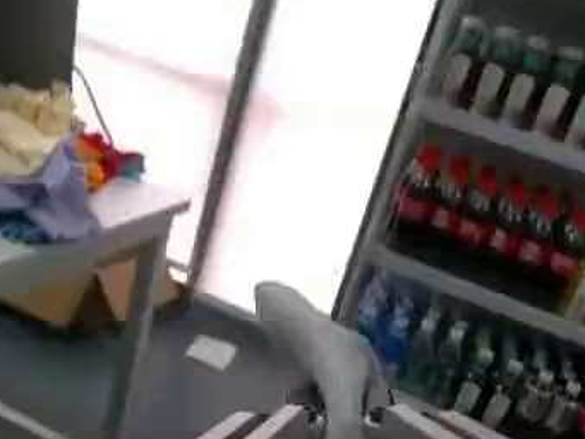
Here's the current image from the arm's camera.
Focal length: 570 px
1. Along the viewing direction, how far away is the spot at (542, 220)? Use m.
About 1.26 m.
2. need distance the spot at (486, 218) to the spot at (578, 201)
Use m.
I'd say 0.30 m.
3. What is the true 3D distance from the spot at (227, 52) to the spot at (542, 220)? Use m.
Estimated: 1.29 m.
4. More than 3.1 m between the camera and the spot at (132, 127)? True or false?
False
5. Which sits closer to the camera, the spot at (227, 52) or the spot at (578, 201), in this frame?
The spot at (578, 201), it seems.
6. What's the distance to the spot at (318, 182) from the camera position? Use m.
Looks like 2.03 m.
7. Distance of the spot at (144, 35) from the lens? Use m.
Estimated at 2.16 m.
